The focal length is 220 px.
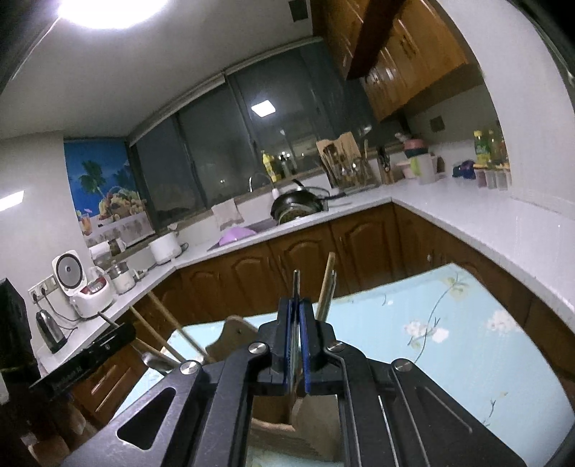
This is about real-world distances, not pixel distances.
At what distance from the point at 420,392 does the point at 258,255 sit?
3.837 feet

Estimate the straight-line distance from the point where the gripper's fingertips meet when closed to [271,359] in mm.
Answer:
53

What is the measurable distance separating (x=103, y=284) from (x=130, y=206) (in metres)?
1.049

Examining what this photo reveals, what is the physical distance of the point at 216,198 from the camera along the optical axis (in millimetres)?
1943

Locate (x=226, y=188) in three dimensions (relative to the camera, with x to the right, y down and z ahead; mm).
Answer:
(-585, -522, 1913)

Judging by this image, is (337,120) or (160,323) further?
(337,120)

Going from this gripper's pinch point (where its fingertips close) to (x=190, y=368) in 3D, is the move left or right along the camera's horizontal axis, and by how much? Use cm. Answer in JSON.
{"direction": "left", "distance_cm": 3.7}

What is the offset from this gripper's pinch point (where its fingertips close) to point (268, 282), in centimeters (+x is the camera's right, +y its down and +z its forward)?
(-13.0, 17.1, 111.5)

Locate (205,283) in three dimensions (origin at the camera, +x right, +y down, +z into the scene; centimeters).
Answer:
(-54.7, 24.1, 132.3)

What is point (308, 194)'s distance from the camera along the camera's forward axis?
1.244 metres

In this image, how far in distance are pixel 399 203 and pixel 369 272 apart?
410mm

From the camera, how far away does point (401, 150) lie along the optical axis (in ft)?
4.564

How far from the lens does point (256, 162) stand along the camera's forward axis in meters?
1.835

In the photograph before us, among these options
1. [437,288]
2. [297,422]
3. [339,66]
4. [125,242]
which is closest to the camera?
[297,422]

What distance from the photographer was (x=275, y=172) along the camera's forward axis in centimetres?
180.5

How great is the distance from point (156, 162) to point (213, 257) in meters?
1.386

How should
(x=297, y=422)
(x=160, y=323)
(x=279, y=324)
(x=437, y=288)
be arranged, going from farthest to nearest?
(x=160, y=323) → (x=437, y=288) → (x=297, y=422) → (x=279, y=324)

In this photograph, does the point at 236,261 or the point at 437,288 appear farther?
the point at 236,261

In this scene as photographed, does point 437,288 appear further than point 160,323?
No

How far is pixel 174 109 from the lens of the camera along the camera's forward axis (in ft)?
5.197

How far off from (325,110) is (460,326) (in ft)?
6.303

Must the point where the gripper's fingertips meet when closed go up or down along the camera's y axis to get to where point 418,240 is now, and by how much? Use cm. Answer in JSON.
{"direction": "up", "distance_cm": 5.6}

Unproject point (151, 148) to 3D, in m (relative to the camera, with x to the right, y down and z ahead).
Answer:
(-1.416, -0.988, 1.751)

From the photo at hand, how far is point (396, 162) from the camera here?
1.413m

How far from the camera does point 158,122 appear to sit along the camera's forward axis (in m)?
1.629

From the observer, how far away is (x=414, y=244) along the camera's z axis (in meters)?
0.851

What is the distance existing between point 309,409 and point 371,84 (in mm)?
1748
